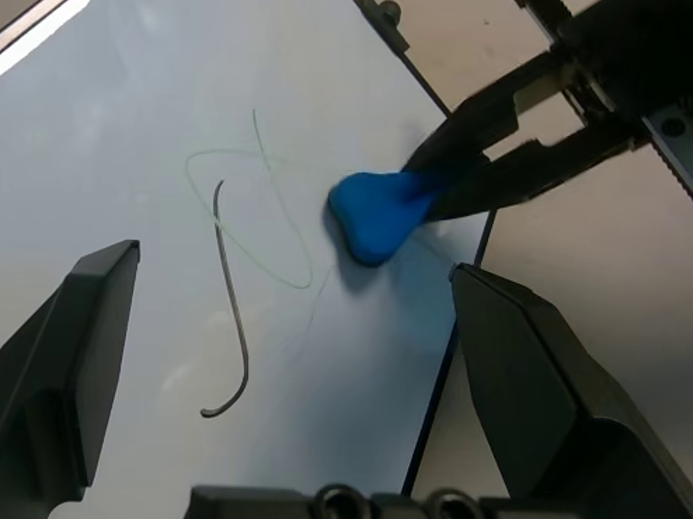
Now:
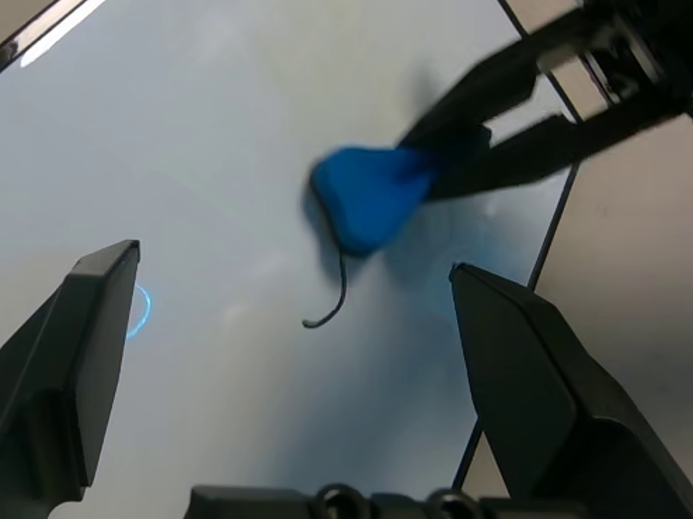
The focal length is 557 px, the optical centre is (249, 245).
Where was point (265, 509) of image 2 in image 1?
on the gripper
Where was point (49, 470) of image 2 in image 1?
on the gripper
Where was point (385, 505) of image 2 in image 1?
on the gripper
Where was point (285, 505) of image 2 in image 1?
on the gripper
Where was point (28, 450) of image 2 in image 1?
on the gripper
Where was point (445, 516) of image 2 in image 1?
on the gripper
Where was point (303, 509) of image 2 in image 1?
on the gripper
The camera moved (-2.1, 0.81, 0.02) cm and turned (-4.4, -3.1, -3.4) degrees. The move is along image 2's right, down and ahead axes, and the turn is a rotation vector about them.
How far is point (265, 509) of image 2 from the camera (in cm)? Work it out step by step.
Same point in image 1: it moves with the camera, so can't triangulate
Depth by eye ≈ 5.9 cm
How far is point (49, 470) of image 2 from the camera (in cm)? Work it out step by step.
Same point in image 1: it moves with the camera, so can't triangulate
Depth by eye ≈ 8.3 cm
